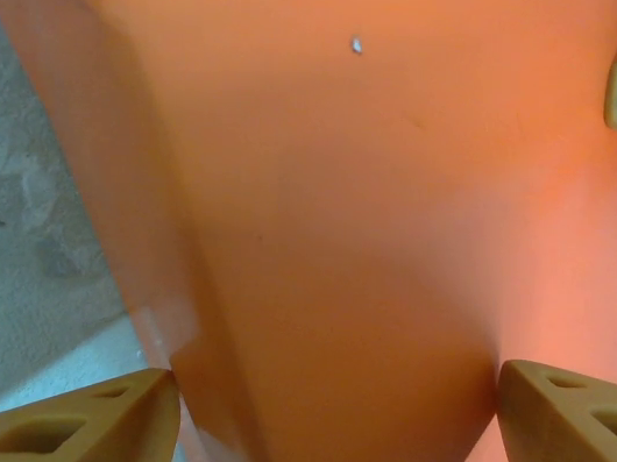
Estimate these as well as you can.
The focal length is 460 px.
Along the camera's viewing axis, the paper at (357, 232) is seventy-four millimetres out.
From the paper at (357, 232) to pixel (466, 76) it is thirty-six millimetres.
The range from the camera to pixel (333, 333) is seventy-four millimetres.
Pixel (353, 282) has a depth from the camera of seventy-five millimetres.
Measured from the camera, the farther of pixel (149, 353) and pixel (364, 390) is pixel (149, 353).
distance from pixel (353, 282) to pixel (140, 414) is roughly forty-four millimetres
